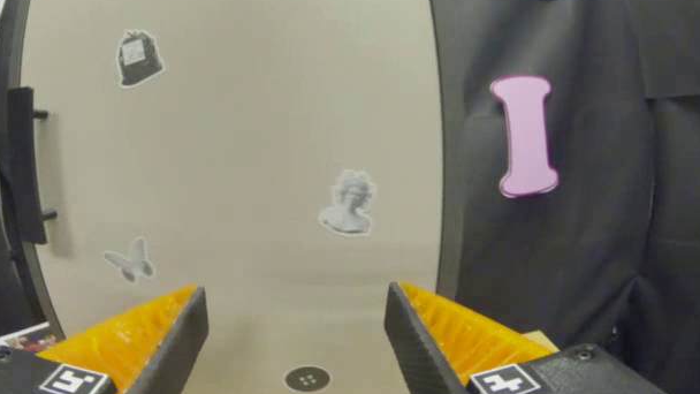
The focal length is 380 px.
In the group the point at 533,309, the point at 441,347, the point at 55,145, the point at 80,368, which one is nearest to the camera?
the point at 80,368

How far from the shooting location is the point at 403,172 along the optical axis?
259 millimetres

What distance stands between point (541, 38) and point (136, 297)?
37.02 inches

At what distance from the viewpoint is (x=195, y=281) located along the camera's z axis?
0.27m

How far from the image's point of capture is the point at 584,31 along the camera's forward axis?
2.333 feet

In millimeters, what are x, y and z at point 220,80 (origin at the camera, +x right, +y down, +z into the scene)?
(-91, -94, 238)

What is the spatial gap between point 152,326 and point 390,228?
0.19 meters

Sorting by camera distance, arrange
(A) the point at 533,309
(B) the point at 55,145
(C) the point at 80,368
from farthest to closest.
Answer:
(A) the point at 533,309, (B) the point at 55,145, (C) the point at 80,368

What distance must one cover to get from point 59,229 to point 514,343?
1.124ft

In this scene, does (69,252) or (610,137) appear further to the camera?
(610,137)

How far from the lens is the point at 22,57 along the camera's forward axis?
21.6 centimetres

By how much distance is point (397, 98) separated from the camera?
0.25 meters

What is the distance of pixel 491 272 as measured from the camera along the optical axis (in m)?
0.86

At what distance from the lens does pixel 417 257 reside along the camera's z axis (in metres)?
0.27

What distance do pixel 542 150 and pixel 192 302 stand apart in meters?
0.83

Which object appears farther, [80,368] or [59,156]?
[59,156]

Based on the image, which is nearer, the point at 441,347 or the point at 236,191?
the point at 441,347

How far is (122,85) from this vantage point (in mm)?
233

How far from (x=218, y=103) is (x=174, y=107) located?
0.04 metres

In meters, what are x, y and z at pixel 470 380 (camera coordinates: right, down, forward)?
(0.034, 0.056, 0.084)

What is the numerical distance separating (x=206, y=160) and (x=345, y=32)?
145mm

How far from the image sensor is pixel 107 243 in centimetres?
25.9

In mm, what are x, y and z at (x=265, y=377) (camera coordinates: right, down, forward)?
(-69, 192, 299)
